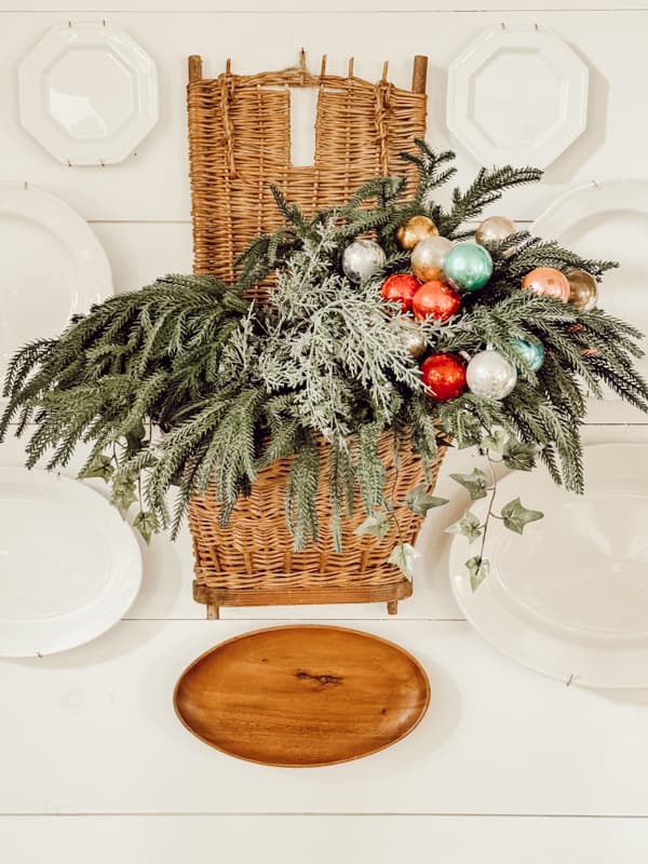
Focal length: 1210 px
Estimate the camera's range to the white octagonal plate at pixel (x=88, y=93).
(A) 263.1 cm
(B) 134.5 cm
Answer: (B) 134.5 cm
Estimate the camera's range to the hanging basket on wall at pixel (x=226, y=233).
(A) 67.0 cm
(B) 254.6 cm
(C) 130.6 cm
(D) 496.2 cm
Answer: (C) 130.6 cm
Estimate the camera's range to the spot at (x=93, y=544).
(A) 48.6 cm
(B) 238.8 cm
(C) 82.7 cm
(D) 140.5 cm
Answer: (D) 140.5 cm
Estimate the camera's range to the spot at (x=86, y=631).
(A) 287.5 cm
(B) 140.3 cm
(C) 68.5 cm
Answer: (B) 140.3 cm
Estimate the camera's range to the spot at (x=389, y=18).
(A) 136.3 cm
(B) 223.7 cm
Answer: (A) 136.3 cm
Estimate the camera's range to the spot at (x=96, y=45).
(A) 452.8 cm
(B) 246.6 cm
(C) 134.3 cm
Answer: (C) 134.3 cm
